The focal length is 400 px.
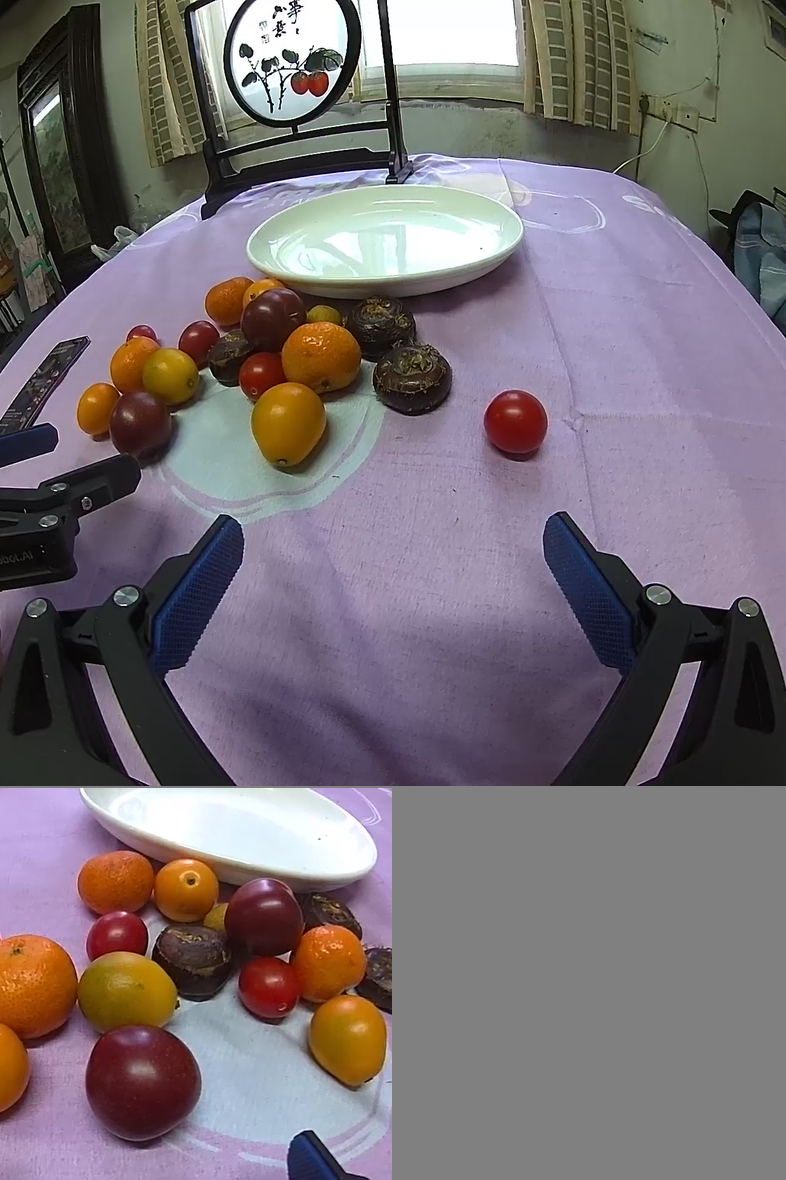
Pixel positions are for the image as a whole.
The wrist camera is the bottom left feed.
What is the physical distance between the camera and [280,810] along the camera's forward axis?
38.0 cm

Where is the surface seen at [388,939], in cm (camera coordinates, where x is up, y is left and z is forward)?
(3.6, -14.5, 26.9)

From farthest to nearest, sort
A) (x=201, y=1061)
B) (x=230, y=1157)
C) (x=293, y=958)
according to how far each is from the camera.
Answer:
(x=293, y=958), (x=201, y=1061), (x=230, y=1157)

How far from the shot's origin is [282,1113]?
0.160 metres

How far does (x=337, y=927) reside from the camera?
0.640ft

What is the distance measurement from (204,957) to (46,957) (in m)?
0.073

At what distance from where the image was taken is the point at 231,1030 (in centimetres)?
18.6

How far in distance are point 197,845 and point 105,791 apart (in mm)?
106

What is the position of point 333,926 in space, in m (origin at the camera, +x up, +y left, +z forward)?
(0.031, -0.072, 0.195)

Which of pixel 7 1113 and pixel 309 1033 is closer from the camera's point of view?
pixel 7 1113

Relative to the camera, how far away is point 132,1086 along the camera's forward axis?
12.3 cm

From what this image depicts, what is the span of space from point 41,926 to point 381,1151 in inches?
8.40

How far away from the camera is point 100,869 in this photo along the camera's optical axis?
210 millimetres

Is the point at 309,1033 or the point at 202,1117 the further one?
the point at 309,1033

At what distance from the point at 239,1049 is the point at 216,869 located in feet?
0.366

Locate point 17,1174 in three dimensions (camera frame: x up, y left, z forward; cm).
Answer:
(-7.0, 6.4, 12.2)

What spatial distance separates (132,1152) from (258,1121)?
0.053m

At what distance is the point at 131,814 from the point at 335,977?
22.7 cm

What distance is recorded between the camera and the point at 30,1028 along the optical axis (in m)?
0.148

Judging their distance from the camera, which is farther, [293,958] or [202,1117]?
[293,958]

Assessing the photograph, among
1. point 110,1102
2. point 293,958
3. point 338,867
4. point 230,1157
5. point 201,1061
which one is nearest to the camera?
point 110,1102

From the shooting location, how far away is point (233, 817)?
0.348 m

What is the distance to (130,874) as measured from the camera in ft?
0.695
